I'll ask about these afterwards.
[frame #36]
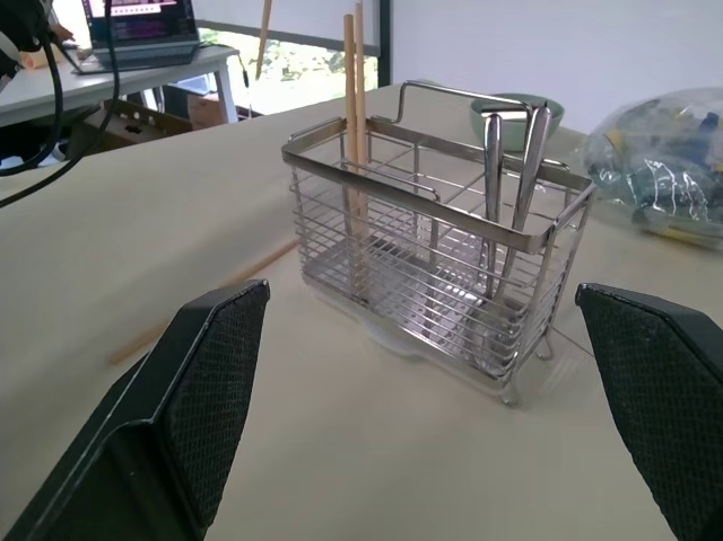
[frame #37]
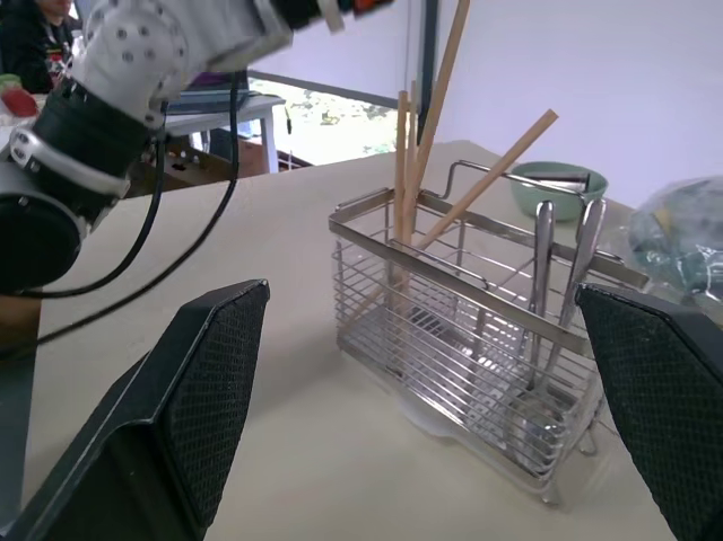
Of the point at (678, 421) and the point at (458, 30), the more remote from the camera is the point at (458, 30).
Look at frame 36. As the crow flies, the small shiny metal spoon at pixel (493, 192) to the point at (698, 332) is 221 mm.
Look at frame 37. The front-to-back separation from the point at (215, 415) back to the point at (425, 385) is 273 mm.
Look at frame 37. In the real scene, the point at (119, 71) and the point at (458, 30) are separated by 189 mm, point to point.
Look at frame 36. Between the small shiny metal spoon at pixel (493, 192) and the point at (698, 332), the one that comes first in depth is the point at (698, 332).
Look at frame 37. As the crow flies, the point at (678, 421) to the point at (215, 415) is 73 mm.
